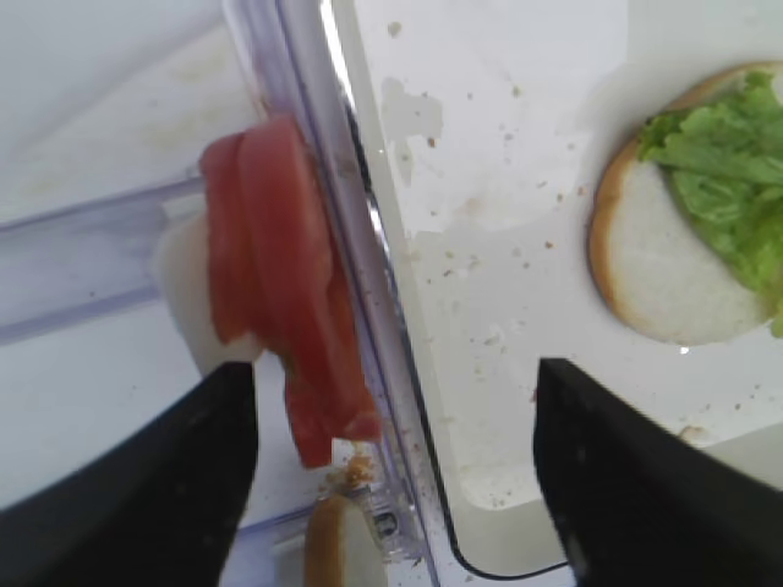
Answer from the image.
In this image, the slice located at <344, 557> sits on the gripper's left.
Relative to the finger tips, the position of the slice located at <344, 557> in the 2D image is lower.
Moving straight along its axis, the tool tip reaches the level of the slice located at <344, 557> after 3 centimeters.
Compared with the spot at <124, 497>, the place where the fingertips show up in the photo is higher.
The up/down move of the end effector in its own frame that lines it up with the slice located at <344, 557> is 8 centimeters down.
